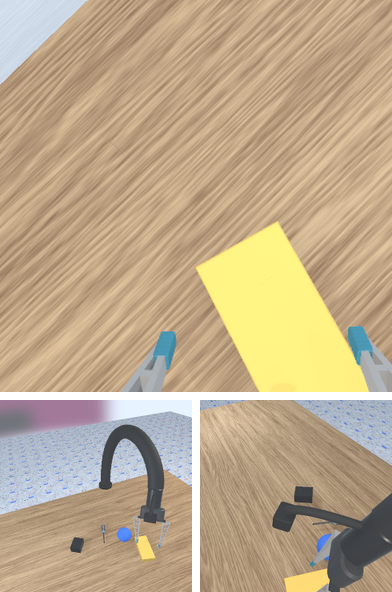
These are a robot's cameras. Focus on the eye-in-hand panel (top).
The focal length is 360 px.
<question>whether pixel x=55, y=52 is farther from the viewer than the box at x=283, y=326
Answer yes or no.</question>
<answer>Yes.</answer>
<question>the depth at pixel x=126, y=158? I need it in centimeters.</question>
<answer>About 25.9 centimeters from the camera.</answer>
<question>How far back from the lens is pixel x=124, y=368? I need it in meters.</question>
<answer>Close to 0.239 meters.</answer>
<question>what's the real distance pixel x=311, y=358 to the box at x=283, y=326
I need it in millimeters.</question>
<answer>Best guess: 23 millimeters.</answer>
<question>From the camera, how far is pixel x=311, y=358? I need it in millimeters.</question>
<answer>Somewhere near 194 millimeters.</answer>
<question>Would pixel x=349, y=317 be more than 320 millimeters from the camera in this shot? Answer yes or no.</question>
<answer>No.</answer>
